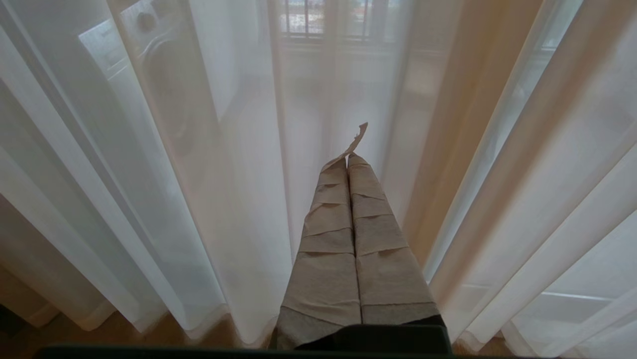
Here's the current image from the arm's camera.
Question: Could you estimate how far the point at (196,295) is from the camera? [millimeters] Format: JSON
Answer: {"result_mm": 982}

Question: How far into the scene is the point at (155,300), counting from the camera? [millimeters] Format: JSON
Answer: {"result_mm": 1077}

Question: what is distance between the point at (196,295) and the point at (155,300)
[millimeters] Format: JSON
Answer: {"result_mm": 210}

